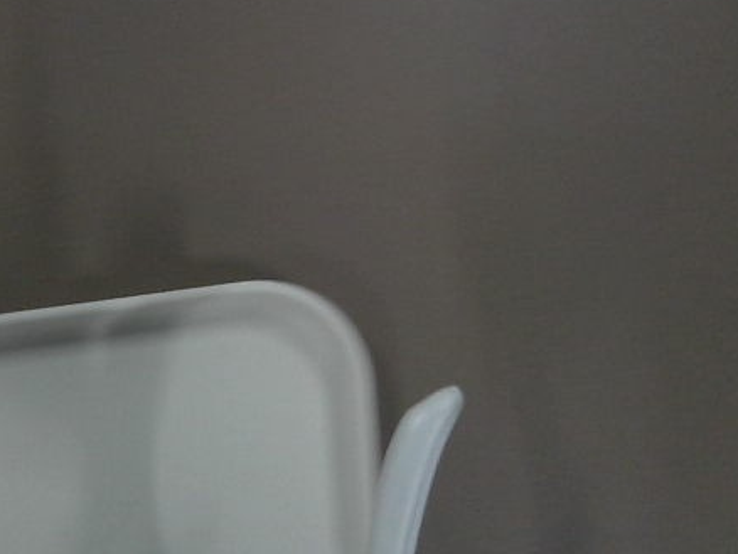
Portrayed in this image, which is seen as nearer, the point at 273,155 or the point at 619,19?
the point at 273,155

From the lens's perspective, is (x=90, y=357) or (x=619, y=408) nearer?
(x=90, y=357)

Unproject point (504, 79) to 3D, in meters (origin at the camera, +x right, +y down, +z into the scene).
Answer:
(0.042, -0.062, 0.247)

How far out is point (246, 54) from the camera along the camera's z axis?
8.98 inches

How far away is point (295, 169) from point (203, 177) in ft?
0.090

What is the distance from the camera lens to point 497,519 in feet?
0.787

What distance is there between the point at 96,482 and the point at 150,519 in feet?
0.059

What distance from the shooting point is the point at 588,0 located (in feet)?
0.838

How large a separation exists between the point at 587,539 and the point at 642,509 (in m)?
0.021

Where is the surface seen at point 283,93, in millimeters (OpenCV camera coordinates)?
(-25, -55, 230)

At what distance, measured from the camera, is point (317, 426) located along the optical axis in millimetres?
227

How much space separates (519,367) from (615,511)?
0.054m

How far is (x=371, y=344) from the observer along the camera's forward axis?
233mm

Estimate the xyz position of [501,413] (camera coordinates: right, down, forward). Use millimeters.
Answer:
(40, 41, 242)

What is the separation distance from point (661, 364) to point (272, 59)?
0.154 m

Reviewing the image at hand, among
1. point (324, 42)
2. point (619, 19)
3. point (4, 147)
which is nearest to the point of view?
point (4, 147)

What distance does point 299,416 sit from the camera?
0.226 metres

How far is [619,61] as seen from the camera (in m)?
0.257

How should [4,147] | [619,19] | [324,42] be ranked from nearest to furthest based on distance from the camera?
[4,147] < [324,42] < [619,19]

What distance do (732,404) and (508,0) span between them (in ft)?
0.486

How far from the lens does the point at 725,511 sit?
0.849 feet

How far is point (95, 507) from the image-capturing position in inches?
8.29

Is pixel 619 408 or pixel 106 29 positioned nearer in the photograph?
pixel 106 29
